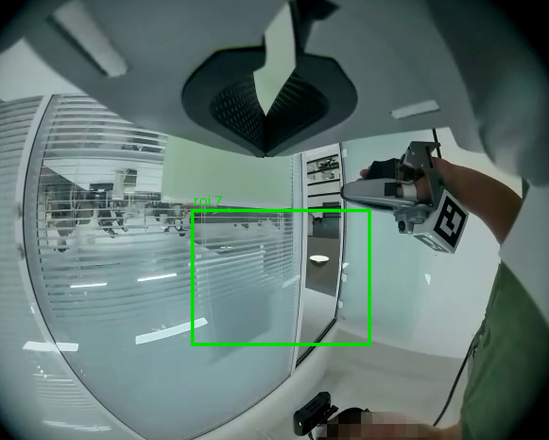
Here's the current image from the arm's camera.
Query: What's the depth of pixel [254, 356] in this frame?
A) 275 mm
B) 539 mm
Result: B
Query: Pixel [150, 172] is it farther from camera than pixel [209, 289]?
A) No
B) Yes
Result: A
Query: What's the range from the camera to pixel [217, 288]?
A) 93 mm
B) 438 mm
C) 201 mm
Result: B
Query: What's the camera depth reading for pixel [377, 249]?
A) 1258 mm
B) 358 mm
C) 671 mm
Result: A
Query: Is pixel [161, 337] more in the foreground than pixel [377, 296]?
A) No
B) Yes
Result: B
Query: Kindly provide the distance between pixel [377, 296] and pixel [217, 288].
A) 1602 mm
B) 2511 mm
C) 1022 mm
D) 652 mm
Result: A
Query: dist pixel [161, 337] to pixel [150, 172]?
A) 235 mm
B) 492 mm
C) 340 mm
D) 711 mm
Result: B
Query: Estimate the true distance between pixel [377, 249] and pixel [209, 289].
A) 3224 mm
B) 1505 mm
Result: B
